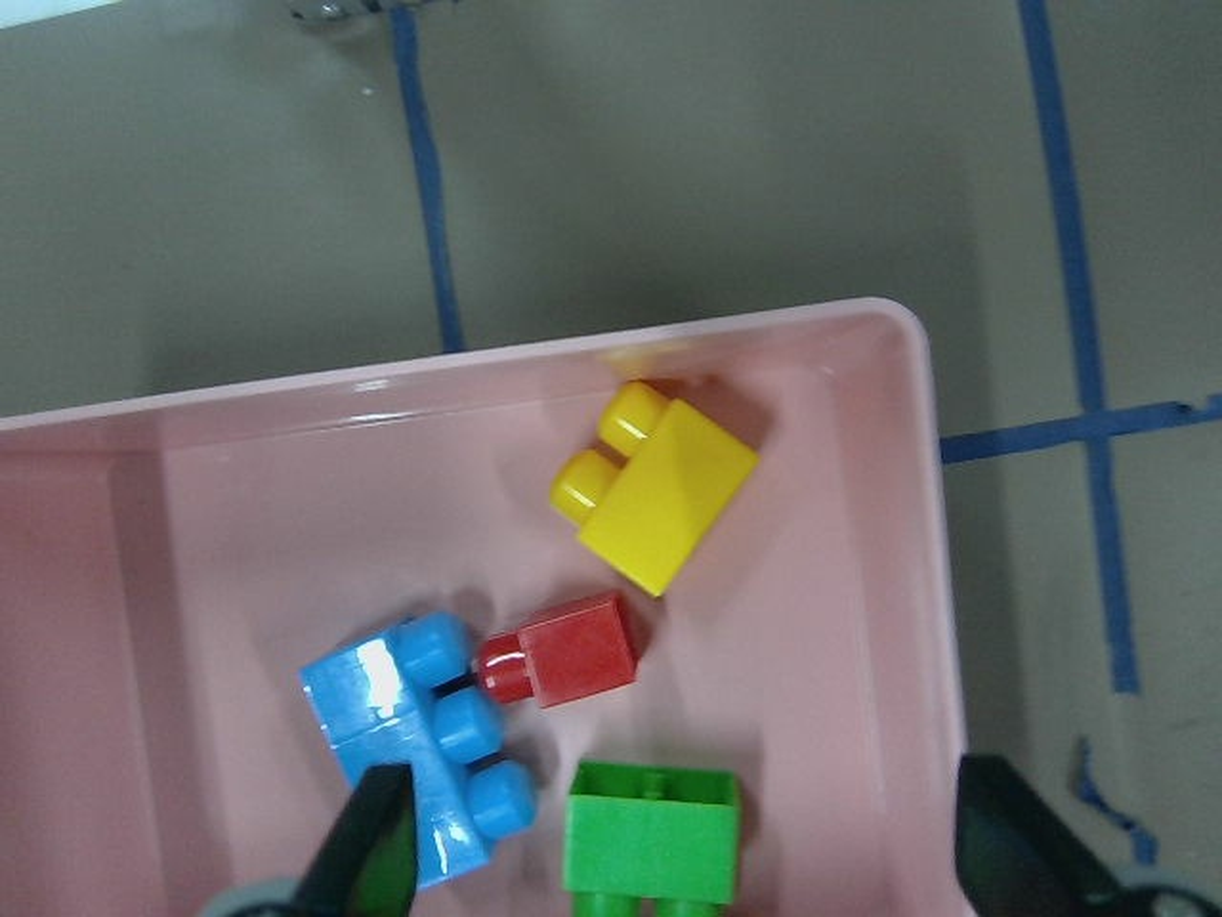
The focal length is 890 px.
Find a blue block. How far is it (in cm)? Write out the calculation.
Location: (384, 711)
Edge pixels: (374, 634), (476, 869)
Size in the image = √((476 − 374)² + (869 − 634)²) = 256 px
True size ≈ 9.5 cm
Distance = focal length × true size ÷ size in the image = 890 × 9.5 ÷ 256 = 33.0 cm
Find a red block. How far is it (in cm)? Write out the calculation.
Location: (575, 654)
Edge pixels: (479, 677), (630, 634)
Size in the image = √((630 − 479)² + (677 − 634)²) = 157 px
True size ≈ 6.0 cm
Distance = focal length × true size ÷ size in the image = 890 × 6.0 ÷ 157 = 34.0 cm
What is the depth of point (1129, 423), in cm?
33.5
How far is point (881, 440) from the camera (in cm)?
29.0
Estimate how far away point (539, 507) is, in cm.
35.5
